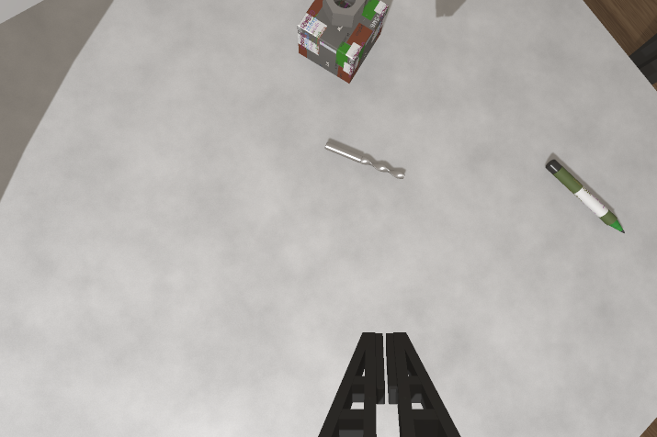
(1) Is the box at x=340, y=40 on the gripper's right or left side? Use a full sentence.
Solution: Aligning the TCP with the box at x=340, y=40 requires a shift to the left.
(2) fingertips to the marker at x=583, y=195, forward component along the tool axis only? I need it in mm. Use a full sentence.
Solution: The forward offset of the marker at x=583, y=195 from the gripper's fingertips along the tool axis is 293 millimeters.
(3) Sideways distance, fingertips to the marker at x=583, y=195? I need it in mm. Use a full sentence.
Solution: The side offset from the fingertips to the marker at x=583, y=195 works out to 219 millimeters to the right.
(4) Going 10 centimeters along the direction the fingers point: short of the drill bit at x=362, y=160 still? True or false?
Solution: true
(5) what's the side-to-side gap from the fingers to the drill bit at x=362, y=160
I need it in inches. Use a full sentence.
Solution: I need to move sideways to line up with the drill bit at x=362, y=160, and the move is 0.5 inches to the left.
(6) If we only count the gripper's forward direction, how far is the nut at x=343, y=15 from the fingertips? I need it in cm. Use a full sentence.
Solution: Moving straight along its axis, the tool tip reaches the level of the nut at x=343, y=15 after 27.7 centimeters.
